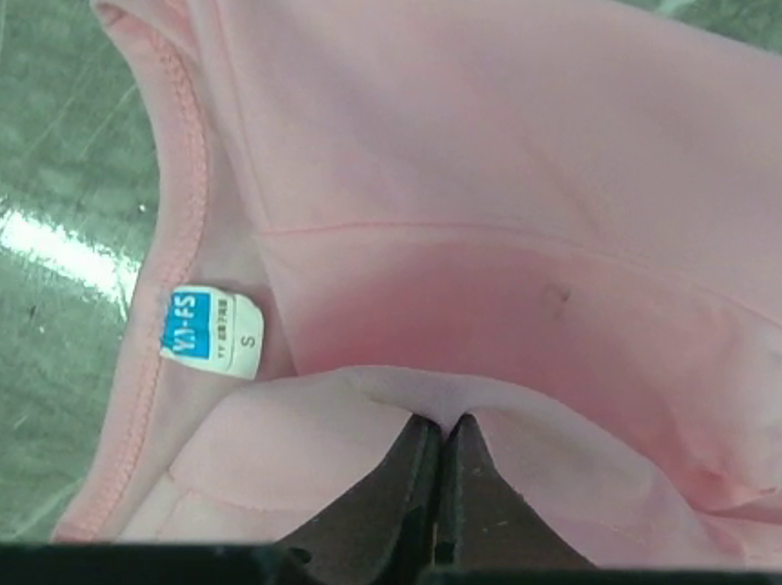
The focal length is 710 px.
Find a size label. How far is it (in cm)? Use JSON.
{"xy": [211, 324], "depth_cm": 20.7}
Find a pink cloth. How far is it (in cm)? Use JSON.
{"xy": [737, 293], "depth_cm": 23.5}
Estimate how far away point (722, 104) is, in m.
0.21
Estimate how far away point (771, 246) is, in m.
0.23
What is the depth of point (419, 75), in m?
0.20
